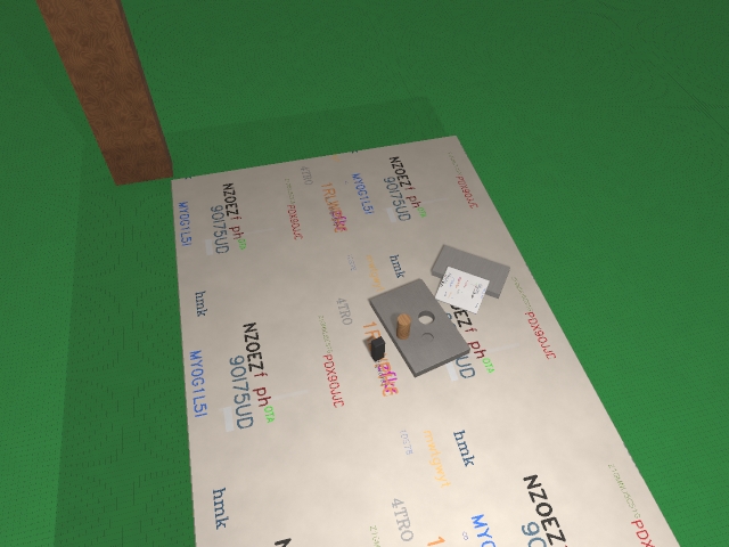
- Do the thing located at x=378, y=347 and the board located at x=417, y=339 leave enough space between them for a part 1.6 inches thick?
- nope
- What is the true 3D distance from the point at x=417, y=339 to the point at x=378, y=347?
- 3.3 inches
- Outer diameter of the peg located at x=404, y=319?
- 0.9 inches
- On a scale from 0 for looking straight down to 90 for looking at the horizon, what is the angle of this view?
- 39 deg
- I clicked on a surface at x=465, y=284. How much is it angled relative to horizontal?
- 16 deg
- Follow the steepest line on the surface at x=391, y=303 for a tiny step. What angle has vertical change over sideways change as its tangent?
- 0 deg
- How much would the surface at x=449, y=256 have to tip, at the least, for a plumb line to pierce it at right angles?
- 0 deg
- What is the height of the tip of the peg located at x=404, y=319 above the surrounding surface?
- 1.8 inches
